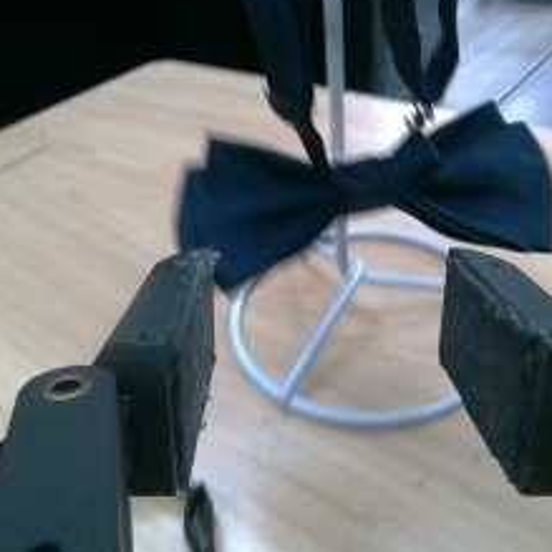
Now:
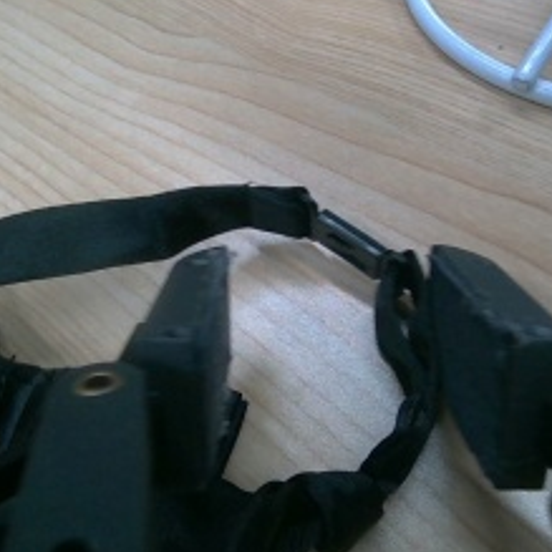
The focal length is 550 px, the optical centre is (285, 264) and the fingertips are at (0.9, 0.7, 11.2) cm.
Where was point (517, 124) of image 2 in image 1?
[281, 424]
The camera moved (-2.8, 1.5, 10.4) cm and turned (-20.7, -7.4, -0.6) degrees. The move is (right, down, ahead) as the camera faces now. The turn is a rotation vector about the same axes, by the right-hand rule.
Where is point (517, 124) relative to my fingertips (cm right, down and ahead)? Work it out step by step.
In image 1: (281, 424)
Lens distortion: small
Without the rotation = (281, 424) rotated by (20.7, 7.4, 0.6) degrees = (351, 221)
Shift in x = 351 − 517 = -166 px
Pixels from centre = 351 − 285 = 66 px
Depth = (focal length × move right − pixels from centre × move ahead) ÷ shift = (550 × (-2.8) − 66 × 10.4) ÷ (-166) = (-1540 − 686.4) ÷ (-166) = -2226.4 ÷ (-166) = 13.4 cm
Right of the camera = (x − centre x) × depth ÷ focal length = (517 − 285) × 13.4 ÷ 550 = 5.7 cm
Down from the camera = (y − centre y) × depth ÷ focal length = (124 − 264) × 13.4 ÷ 550 = -3.4 cm
From the fingertips = (right, down, depth) − fingertips = (5.7, -3.4, 13.4) − (0.9, 0.7, 11.2) = (4.8, -4.1, 2.2) cm
Would closing now pinch that exact spot? no
